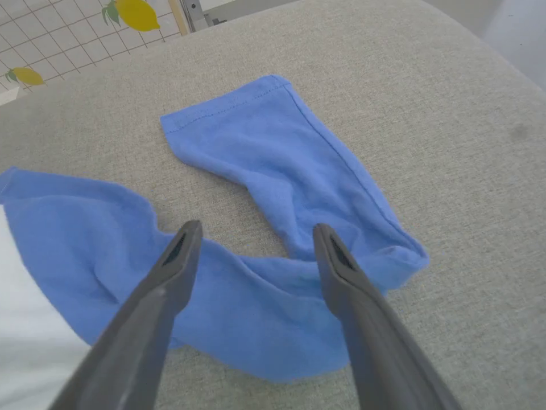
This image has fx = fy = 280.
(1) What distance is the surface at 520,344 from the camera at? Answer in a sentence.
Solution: Relative to the camera, the surface at 520,344 sits at a depth of 0.139 m.
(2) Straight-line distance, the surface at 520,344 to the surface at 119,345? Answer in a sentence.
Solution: The direct distance between the surface at 520,344 and the surface at 119,345 works out to 0.175 m.
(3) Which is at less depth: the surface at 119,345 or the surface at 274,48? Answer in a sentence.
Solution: Between the surface at 119,345 and the surface at 274,48, the one closer to the camera is the surface at 119,345.
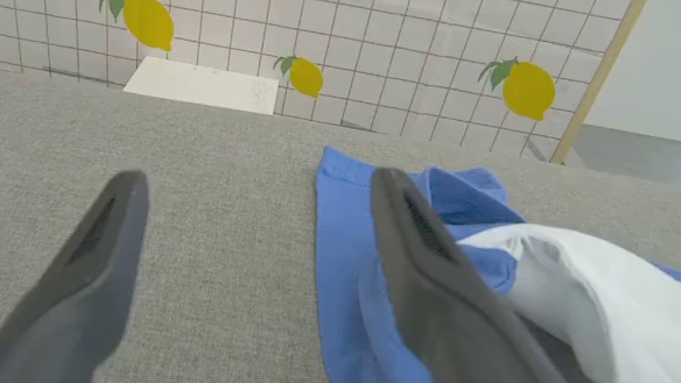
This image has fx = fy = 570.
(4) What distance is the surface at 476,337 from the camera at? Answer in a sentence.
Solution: Relative to the camera, the surface at 476,337 sits at a depth of 0.078 m.
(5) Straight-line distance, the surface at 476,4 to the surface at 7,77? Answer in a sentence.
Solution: The direct distance between the surface at 476,4 and the surface at 7,77 works out to 0.654 m.
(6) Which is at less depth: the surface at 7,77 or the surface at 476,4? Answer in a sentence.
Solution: Between the surface at 7,77 and the surface at 476,4, the one closer to the camera is the surface at 7,77.
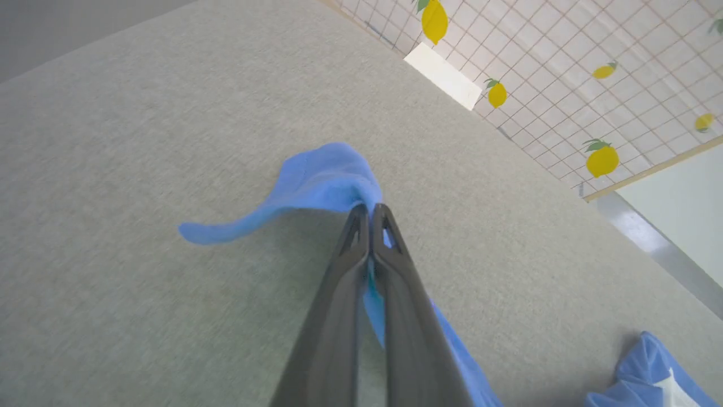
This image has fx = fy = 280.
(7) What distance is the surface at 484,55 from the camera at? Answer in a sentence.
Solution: Relative to the camera, the surface at 484,55 sits at a depth of 0.707 m.
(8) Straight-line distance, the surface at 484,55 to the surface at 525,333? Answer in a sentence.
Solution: The direct distance between the surface at 484,55 and the surface at 525,333 works out to 0.712 m.
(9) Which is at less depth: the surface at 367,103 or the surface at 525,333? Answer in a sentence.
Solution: Between the surface at 367,103 and the surface at 525,333, the one closer to the camera is the surface at 525,333.
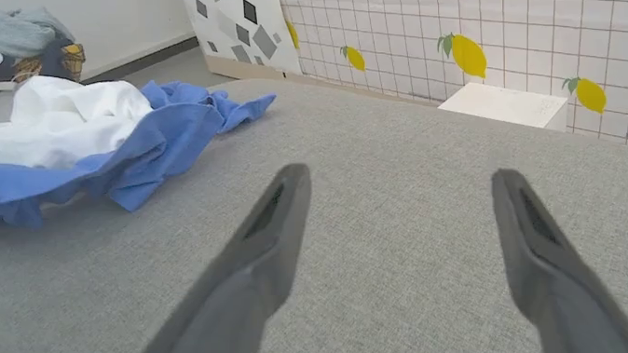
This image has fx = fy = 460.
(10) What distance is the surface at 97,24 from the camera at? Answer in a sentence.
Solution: Relative to the camera, the surface at 97,24 sits at a depth of 1.930 m.
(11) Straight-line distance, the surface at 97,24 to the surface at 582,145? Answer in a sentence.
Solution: The direct distance between the surface at 97,24 and the surface at 582,145 works out to 2.008 m.
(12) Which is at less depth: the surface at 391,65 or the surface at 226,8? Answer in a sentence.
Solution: Between the surface at 391,65 and the surface at 226,8, the one closer to the camera is the surface at 391,65.
